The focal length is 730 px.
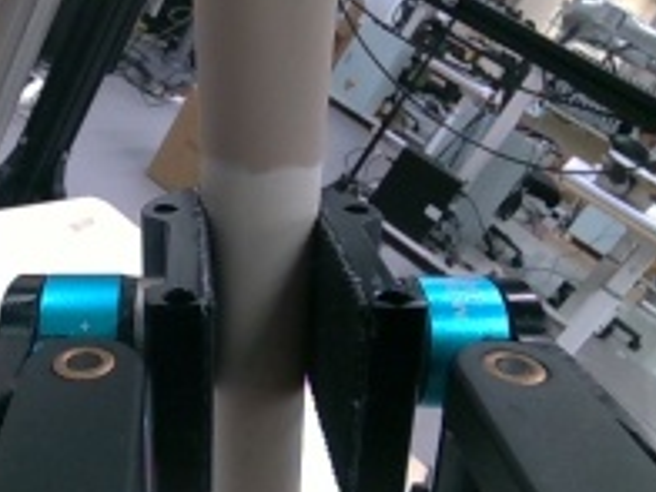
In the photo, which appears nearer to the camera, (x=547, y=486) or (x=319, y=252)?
(x=547, y=486)

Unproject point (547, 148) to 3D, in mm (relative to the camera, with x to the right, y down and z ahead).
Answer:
(941, -434, 3439)

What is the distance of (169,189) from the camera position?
8.047 feet

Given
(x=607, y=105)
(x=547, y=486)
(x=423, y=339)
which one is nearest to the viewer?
(x=547, y=486)

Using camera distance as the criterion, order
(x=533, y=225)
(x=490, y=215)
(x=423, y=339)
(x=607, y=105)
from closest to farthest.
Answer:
(x=423, y=339) → (x=607, y=105) → (x=490, y=215) → (x=533, y=225)

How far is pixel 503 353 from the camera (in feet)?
0.25

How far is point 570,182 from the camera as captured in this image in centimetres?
278.9

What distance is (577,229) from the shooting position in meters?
4.27

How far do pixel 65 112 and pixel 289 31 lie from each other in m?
1.41

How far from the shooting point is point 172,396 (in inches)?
3.13

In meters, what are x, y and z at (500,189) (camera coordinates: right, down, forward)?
(0.735, -0.255, 3.405)

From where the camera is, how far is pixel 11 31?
175 millimetres

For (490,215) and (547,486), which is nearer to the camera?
(547,486)

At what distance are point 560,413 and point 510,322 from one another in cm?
1.7

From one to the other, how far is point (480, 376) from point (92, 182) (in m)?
2.29

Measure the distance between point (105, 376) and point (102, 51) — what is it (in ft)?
4.64

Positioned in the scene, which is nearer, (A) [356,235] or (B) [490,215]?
(A) [356,235]

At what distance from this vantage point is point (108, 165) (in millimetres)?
2402

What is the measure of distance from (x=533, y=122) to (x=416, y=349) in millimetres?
3523

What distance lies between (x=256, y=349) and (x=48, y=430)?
40mm

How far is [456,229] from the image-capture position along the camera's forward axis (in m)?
3.28

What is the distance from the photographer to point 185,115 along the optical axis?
7.745ft

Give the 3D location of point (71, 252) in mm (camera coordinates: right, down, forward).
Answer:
(-233, 7, 633)
